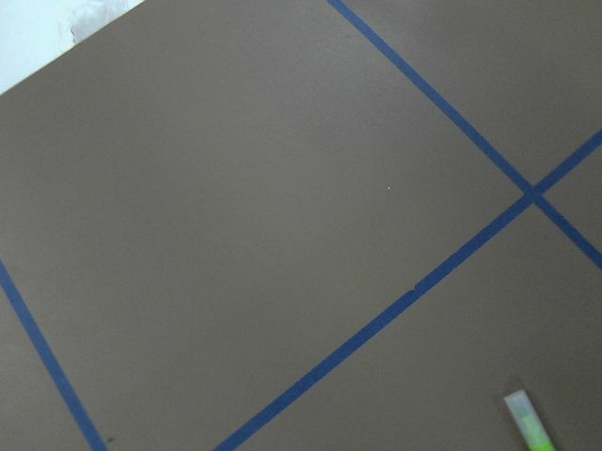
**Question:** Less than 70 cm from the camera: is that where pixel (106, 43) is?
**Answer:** Yes

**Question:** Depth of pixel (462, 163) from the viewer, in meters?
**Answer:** 0.371 m from the camera.

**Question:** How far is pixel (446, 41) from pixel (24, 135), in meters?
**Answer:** My estimate is 0.386 m.

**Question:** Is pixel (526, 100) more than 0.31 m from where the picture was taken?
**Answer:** Yes

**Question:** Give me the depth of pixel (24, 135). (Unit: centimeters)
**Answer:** 37.8 cm from the camera.

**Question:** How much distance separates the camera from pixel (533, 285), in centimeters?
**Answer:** Close to 34.5 cm.

